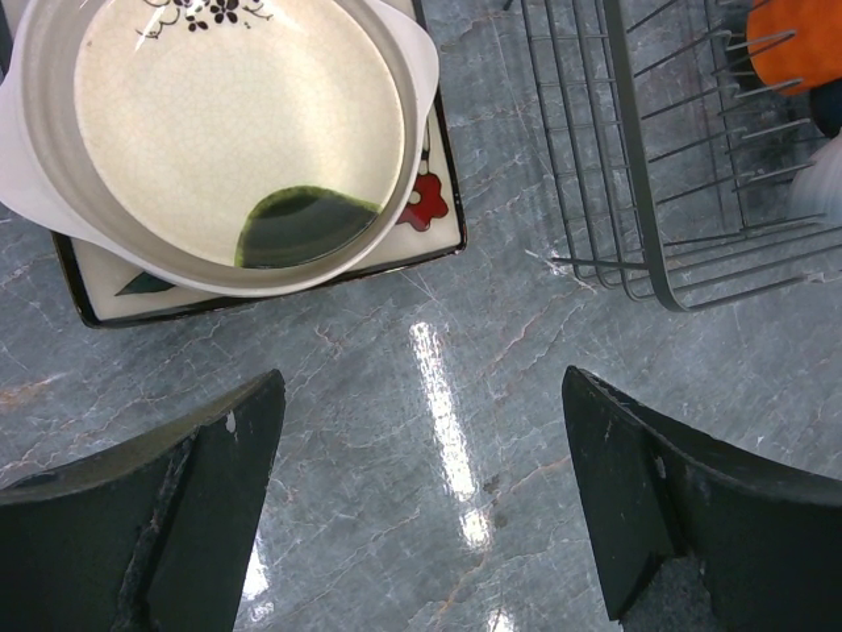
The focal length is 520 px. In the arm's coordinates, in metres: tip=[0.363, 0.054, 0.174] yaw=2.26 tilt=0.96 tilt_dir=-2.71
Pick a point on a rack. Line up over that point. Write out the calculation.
Rack: at (676, 157)
Spot straight below the gripper: (331, 359)
Offset right in the picture ≈ 0.274 m
Offset up in the picture ≈ 0.154 m
Picture right, in the arm's axes = (cos(yaw), sin(yaw)) = (cos(2.26), sin(2.26)) = (-0.636, 0.772)
Picture up, in the arm's axes = (-sin(yaw), cos(yaw)) = (-0.772, -0.636)
Move = offset right × picture right + offset up × picture up = 0.274 × (-0.636, 0.772) + 0.154 × (-0.772, -0.636) = (-0.293, 0.114) m
Target = tip + move = (0.363, 0.054) + (-0.293, 0.114) = (0.070, 0.168) m
Length of the move = √((-0.293)² + 0.114²) = 0.314 m
Lined up before moving (within 0.02 m)? 0.314 ≥ 0.02, so no
